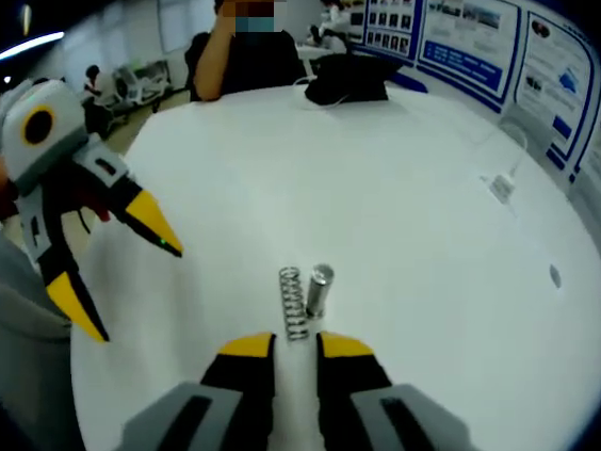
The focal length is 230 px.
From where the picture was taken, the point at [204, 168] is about 26.3 cm away.
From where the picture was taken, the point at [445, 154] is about 32.0 cm away.
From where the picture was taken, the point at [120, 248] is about 17.8 cm away.
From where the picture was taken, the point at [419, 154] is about 30.7 cm away.
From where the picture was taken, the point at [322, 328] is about 14.3 cm away.
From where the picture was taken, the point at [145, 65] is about 252.1 cm away.
